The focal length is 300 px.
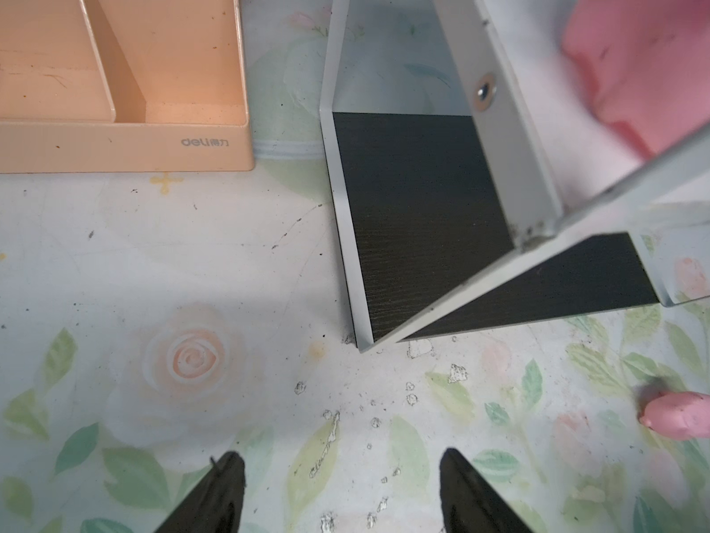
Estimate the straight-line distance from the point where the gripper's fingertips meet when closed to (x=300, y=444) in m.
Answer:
0.111

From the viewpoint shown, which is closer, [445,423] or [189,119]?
[445,423]

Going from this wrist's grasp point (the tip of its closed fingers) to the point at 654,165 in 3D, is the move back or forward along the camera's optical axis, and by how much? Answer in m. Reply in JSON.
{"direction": "back", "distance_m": 0.045}

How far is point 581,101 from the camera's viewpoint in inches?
2.87

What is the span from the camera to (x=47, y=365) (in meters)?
0.169

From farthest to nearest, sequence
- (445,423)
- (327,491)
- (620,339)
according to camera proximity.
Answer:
(620,339) > (445,423) > (327,491)

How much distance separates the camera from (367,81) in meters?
0.309

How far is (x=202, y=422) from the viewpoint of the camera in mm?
177

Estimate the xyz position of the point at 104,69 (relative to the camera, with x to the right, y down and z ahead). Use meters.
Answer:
(-0.148, -0.108, 0.176)

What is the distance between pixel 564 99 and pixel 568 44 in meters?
0.015

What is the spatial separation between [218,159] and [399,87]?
0.198 m

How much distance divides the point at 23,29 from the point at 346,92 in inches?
8.88

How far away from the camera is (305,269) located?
227 millimetres

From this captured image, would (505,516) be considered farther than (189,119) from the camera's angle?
No

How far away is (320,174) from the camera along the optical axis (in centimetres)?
25.9

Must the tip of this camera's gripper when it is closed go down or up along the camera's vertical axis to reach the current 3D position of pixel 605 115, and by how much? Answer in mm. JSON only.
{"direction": "up", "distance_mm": 87}

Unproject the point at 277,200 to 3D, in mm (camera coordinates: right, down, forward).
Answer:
(-64, -48, 241)

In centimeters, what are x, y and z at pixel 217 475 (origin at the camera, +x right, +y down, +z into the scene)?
(-3.7, 5.2, 7.4)

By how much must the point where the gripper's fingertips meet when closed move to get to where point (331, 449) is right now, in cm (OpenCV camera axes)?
(-1.1, 5.6, 9.7)

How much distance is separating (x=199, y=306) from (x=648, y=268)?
1.310 ft

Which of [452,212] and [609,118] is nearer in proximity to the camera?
[609,118]

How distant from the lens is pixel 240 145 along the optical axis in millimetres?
215

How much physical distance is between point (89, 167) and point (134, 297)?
9.3 cm

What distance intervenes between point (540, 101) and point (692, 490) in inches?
13.60

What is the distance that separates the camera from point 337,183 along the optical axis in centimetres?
24.7

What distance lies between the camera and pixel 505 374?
23.5cm

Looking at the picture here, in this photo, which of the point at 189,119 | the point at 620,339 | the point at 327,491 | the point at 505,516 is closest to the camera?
the point at 505,516
